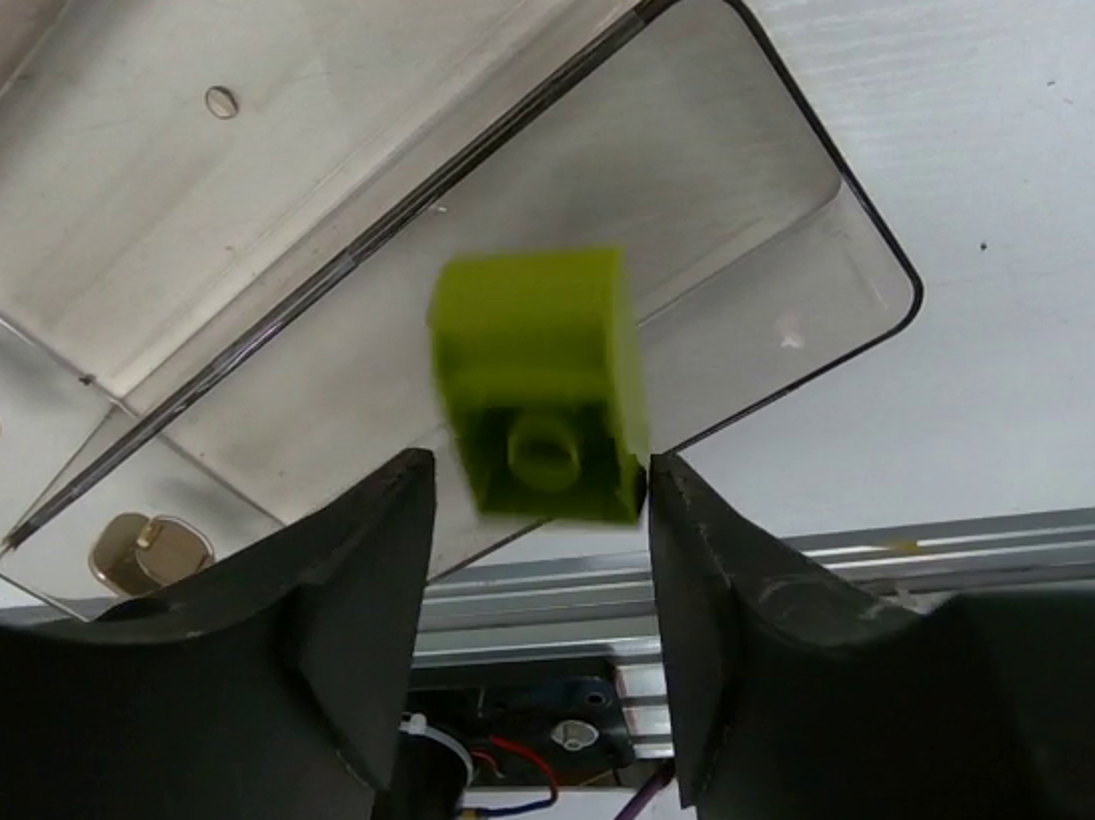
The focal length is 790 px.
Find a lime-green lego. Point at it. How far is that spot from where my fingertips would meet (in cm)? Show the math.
Where the fingertips would meet: at (539, 470), depth ≈ 14.9 cm
Lime-green lego: at (535, 355), depth ≈ 13.9 cm
Ahead = object depth - fingertip depth = 13.9 - 14.9 = -1.0 cm
Right of the fingertips ≈ 0.0 cm
Down from the fingertips ≈ -2.1 cm
Total distance = √(ahead² + right² + down²) = √((-1.0)² + 0.0² + (-2.1)²) = 2.3 cm
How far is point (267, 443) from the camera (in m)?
0.263
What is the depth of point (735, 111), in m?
0.188
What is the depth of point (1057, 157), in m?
0.190
